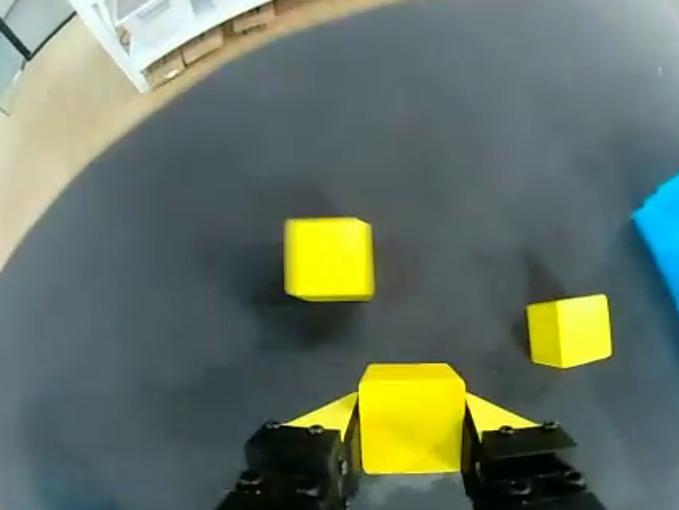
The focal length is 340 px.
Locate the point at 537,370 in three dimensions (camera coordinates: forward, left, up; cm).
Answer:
(14.2, -9.9, -5.9)

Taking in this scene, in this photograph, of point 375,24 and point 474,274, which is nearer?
point 474,274

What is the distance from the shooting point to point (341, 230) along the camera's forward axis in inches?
5.22

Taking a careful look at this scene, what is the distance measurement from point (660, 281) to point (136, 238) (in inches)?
12.97

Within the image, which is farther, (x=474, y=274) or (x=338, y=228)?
(x=474, y=274)

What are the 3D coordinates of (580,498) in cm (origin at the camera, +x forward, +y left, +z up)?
(4.5, -5.0, -5.5)

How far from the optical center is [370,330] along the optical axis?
0.505ft

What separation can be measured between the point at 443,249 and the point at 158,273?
0.154 meters

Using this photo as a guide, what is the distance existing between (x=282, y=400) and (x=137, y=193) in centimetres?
14.9

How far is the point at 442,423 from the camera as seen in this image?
0.311 feet

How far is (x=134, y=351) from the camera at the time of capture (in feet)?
0.532

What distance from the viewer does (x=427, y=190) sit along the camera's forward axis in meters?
0.165

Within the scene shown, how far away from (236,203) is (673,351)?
28.8 centimetres

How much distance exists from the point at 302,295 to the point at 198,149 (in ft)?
0.386

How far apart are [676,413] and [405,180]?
0.807 ft

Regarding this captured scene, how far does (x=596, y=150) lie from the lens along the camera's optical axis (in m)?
0.163

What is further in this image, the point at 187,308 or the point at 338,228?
the point at 187,308

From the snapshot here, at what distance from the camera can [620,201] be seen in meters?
0.155

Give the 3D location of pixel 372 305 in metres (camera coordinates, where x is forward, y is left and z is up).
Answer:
(0.156, -0.015, -0.024)

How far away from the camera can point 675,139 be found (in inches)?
6.31

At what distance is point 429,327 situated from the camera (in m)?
0.152
